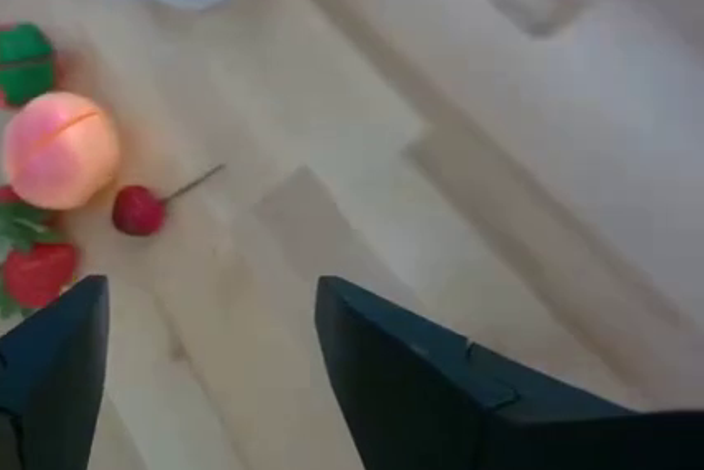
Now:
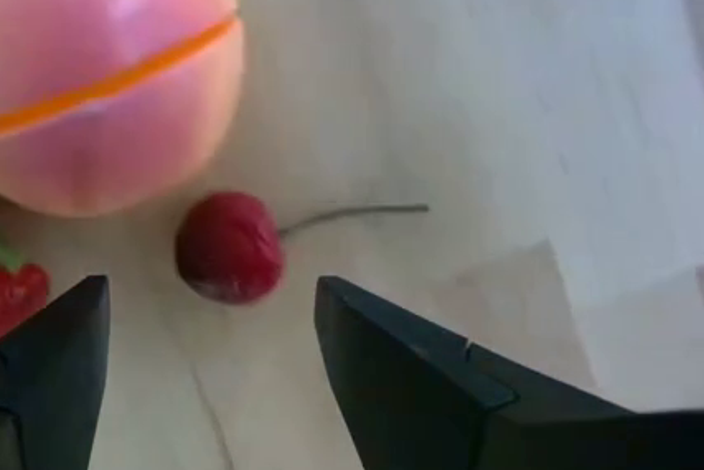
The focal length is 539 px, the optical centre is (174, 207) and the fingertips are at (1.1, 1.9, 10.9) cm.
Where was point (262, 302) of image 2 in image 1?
[158, 233]
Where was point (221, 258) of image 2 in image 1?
[129, 218]
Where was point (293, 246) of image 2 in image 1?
[178, 207]
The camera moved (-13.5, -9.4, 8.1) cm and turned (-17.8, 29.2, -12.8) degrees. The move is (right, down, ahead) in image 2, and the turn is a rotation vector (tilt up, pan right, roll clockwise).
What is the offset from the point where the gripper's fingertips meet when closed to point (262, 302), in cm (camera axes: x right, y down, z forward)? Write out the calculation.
Match in image 1: (158, 233)
Lens distortion: small
Without the rotation = (158, 233) rotated by (17.8, -29.2, 12.8) degrees = (-141, 8)
Parallax in x = -141 − 262 = -403 px
Pixels from centre = -141 − 174 = -315 px
Depth = (focal length × move right − pixels from centre × move ahead) / parallax = (539 × (-13.5) − (-315) × 8.1) / (-403) = (-7276.5 − (-2551.5)) / (-403) = -4725 / (-403) = 11.7 cm
Right of the camera = (x − centre x) × depth / focal length = (262 − 174) × 11.7 / 539 = 1.9 cm
Down from the camera = (y − centre y) × depth / focal length = (302 − 207) × 11.7 / 539 = 2.1 cm
From the fingertips = (right, down, depth) − fingertips = (1.9, 2.1, 11.7) − (1.1, 1.9, 10.9) = (0.8, 0.2, 0.8) cm
Between the fingers? maybe
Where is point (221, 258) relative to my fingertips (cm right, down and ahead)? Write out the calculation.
Match in image 1: (129, 218)
Lens distortion: small
Without the rotation = (129, 218) rotated by (17.8, -29.2, 12.8) degrees = (-180, -23)
Parallax in x = -180 − 221 = -401 px
Pixels from centre = -180 − 174 = -354 px
Depth = (focal length × move right − pixels from centre × move ahead) / parallax = (539 × (-13.5) − (-354) × 8.1) / (-401) = (-7276.5 − (-2867.4)) / (-401) = -4409.1 / (-401) = 11.0 cm
Right of the camera = (x − centre x) × depth / focal length = (221 − 174) × 11.0 / 539 = 1.0 cm
Down from the camera = (y − centre y) × depth / focal length = (258 − 207) × 11.0 / 539 = 1.0 cm
From the fingertips = (right, down, depth) − fingertips = (1.0, 1.0, 11.0) − (1.1, 1.9, 10.9) = (-0.1, -0.9, 0.1) cm
Between the fingers? yes
